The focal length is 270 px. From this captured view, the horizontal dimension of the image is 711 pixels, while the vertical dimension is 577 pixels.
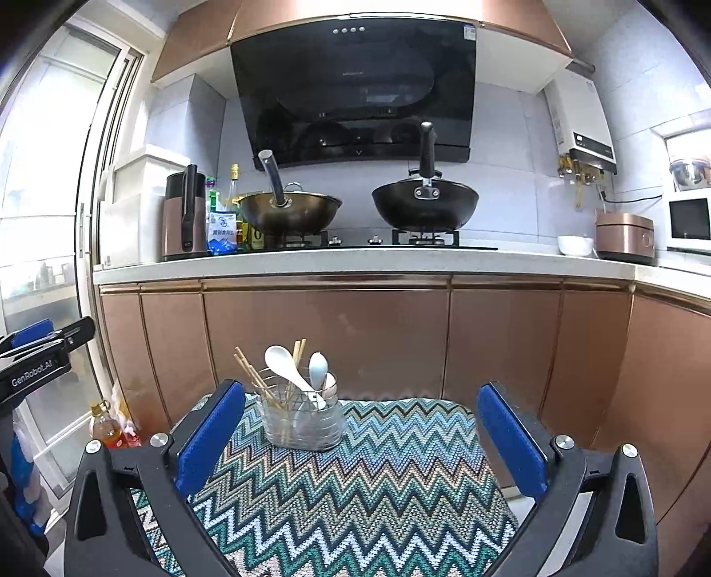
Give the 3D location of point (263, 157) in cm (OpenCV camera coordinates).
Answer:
(-19.3, -28.5, 46.0)

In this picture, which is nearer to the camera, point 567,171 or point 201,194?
point 201,194

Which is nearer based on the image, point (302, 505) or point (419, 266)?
point (302, 505)

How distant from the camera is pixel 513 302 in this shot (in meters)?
0.53

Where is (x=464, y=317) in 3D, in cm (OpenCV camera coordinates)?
(21.6, 3.2, 54.9)

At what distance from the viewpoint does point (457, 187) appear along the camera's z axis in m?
0.62

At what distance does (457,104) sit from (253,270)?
90.6 centimetres

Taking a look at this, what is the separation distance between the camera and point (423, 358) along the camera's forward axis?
1.883 ft

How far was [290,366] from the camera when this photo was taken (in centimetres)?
44.2

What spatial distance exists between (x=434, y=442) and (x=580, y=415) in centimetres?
56.1

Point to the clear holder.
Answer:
(302,421)

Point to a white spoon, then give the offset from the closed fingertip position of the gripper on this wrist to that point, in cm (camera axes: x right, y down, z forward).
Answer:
[284,366], offset (-13.1, 7.1, 30.9)

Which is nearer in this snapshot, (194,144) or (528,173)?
(194,144)

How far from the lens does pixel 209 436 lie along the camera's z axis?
77 mm

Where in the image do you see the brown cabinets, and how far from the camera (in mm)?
(356, 329), 571 mm

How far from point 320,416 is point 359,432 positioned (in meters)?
0.11

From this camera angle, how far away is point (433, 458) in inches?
15.29

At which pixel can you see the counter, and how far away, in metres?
(356, 259), 0.532 metres

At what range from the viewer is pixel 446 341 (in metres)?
0.56

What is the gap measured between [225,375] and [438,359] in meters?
0.53

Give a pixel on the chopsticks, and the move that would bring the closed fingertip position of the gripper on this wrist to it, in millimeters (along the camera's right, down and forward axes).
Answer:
(250, 373), offset (-188, 83, 294)

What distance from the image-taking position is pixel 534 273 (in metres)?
0.51
